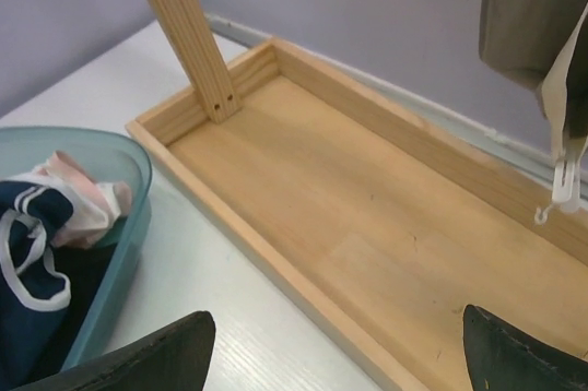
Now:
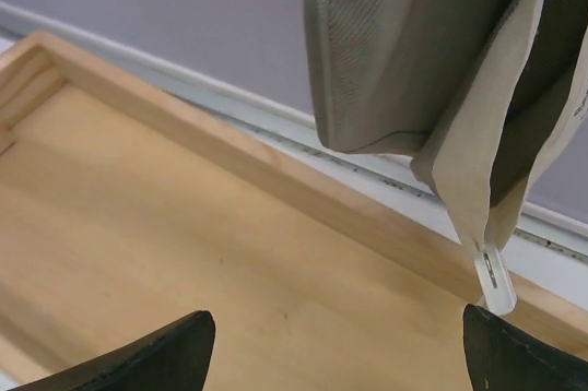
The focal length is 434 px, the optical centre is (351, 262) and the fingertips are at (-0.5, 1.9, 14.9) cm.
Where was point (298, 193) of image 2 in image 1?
[438, 154]
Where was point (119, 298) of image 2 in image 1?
[297, 210]
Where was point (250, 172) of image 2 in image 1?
[403, 137]
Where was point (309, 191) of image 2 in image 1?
[448, 150]
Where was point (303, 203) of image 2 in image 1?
[440, 163]
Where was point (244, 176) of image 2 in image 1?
[397, 142]
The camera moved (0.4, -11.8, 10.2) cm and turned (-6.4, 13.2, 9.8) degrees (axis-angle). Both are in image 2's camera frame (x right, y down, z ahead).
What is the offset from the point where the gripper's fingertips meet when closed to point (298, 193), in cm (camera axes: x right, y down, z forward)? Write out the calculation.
Match in image 1: (438, 154)
Lens distortion: small
Corrected for the turn = (438, 154) rotated by (6.4, -13.2, -9.8) degrees = (314, 98)
Parallax in y = 98 - 193 = -95 px
Pixels from centre = 98 - 262 = -164 px
Depth = (focal length × move down - pixels from centre × move ahead) / parallax = (434 × (-11.8) - (-164) × 10.2) / (-95) = (-5121.2 - (-1672.8)) / (-95) = -3448.4 / (-95) = 36.3 cm
Right of the camera = (x - centre x) × depth / focal length = (298 - 351) × 36.3 / 434 = -4.4 cm
Down from the camera = (y - centre y) × depth / focal length = (193 - 262) × 36.3 / 434 = -5.8 cm
Offset = (right, down, depth) - fingertips = (-4.4, -5.8, 36.3) - (-0.5, 1.9, 14.9) = (-3.9, -7.7, 21.4) cm
If I closed now, would that point be between the fingertips? no
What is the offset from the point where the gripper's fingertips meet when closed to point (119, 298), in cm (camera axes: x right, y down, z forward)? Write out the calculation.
Match in image 1: (297, 210)
Lens distortion: small
Corrected for the turn = (297, 210) rotated by (6.4, -13.2, -9.8) degrees = (175, 175)
Parallax in y = 175 - 298 = -123 px
Pixels from centre = 175 - 262 = -87 px
Depth = (focal length × move down - pixels from centre × move ahead) / parallax = (434 × (-11.8) - (-87) × 10.2) / (-123) = (-5121.2 - (-887.4)) / (-123) = -4233.8 / (-123) = 34.4 cm
Right of the camera ≈ -18.6 cm
Down from the camera ≈ 2.9 cm
Offset = (right, down, depth) - fingertips = (-18.6, 2.9, 34.4) - (-0.5, 1.9, 14.9) = (-18.1, 1.0, 19.5) cm
If I closed now, would that point be between the fingertips? no
